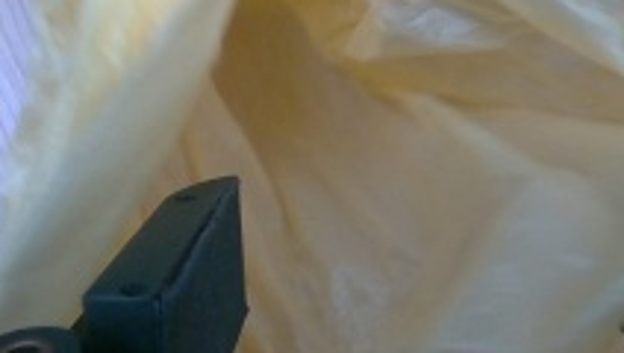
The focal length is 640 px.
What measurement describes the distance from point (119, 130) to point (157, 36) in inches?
0.83

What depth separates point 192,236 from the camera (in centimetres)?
8.6

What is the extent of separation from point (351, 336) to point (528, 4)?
0.249 ft

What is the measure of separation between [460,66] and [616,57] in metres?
0.037

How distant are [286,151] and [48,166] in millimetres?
57

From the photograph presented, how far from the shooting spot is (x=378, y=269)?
0.140 metres

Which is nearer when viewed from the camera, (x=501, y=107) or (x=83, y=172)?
(x=83, y=172)

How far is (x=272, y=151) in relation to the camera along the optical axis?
164mm

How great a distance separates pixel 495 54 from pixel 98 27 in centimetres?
8.4

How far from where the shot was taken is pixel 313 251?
0.147m

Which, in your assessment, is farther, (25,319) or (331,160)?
(331,160)

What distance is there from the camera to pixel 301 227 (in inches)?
5.98

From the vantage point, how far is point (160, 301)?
71 millimetres

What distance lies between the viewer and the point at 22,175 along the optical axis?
13.8 cm

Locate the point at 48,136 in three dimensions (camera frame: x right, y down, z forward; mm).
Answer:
(-53, -8, 134)

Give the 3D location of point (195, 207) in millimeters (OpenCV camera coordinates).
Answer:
(-17, 4, 96)

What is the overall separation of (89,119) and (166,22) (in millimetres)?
26

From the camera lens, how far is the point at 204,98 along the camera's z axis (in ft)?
0.556

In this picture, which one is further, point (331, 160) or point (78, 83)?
point (331, 160)

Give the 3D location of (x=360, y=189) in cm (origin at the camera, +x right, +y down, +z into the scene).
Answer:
(1.2, 0.3, 15.3)

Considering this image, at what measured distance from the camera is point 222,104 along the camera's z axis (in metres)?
0.168
